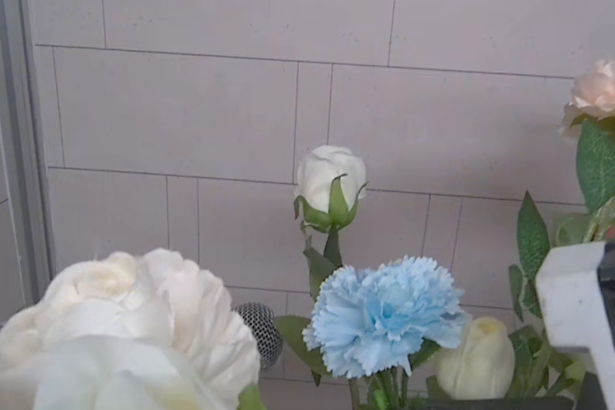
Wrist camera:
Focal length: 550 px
Sanity check: how long is the light blue carnation at 388,307 really?
Around 6.9 cm
